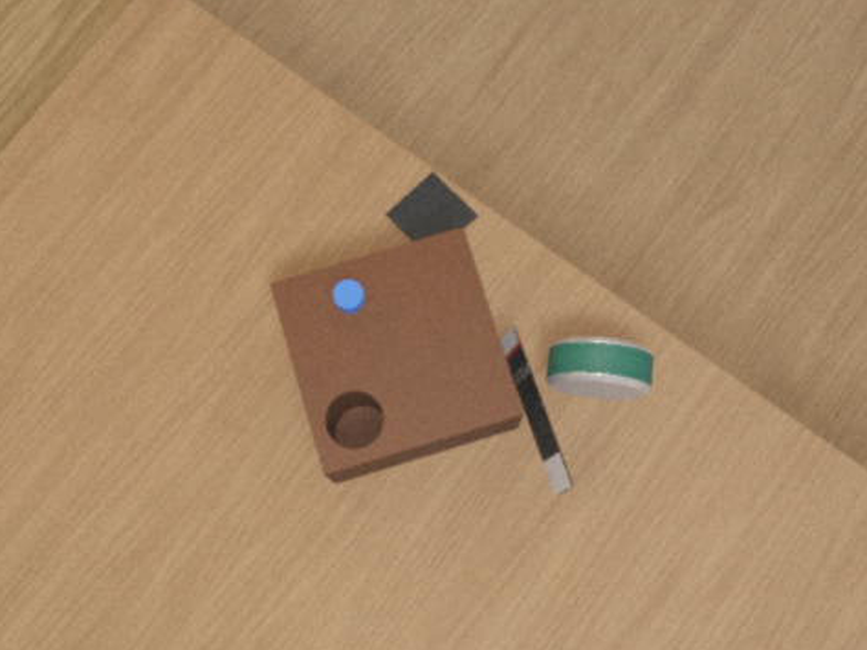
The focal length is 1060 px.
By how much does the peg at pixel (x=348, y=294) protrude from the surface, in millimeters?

16 millimeters

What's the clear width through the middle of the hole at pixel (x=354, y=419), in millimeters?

46 millimeters

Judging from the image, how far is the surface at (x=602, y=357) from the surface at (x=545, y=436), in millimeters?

88 millimeters

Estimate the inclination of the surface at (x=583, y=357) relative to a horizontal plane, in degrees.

25 degrees

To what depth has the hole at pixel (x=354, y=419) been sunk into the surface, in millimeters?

74 millimeters

